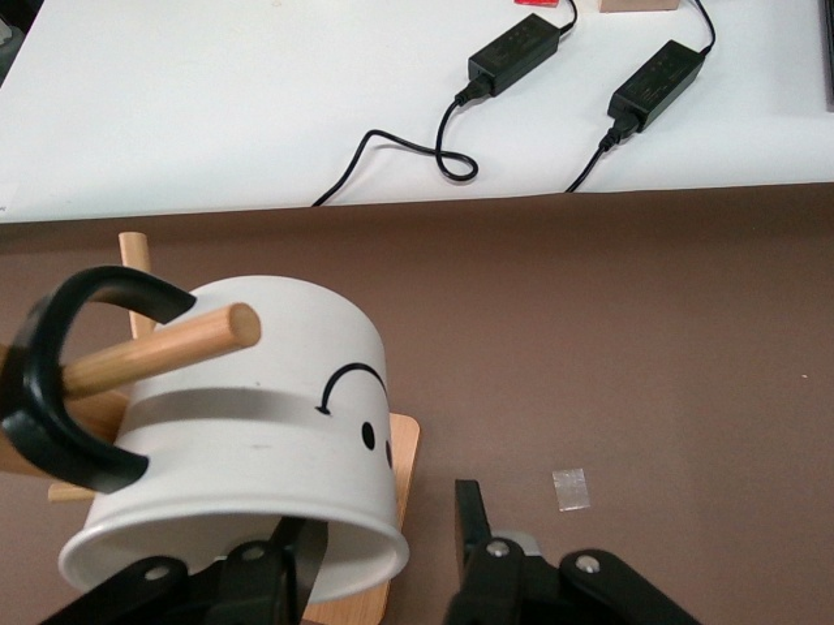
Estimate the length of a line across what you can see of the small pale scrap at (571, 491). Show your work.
Actual size ~ 3.0 cm
Edge pixels: (567, 470), (575, 509)
Size in pixels = sqrt((575 - 567)**2 + (509 - 470)**2) = 40 px
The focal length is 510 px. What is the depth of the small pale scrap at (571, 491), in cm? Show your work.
Distance = focal length * actual size / size in pixels = 510 * 3.0 / 40 = 38.2 cm
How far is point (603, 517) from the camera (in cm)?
38.3
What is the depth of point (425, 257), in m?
0.49
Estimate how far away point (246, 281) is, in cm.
16.9
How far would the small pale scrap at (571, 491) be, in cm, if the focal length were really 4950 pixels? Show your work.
Distance = focal length * actual size / size in pixels = 4950 * 3.0 / 40 = 371.2 cm
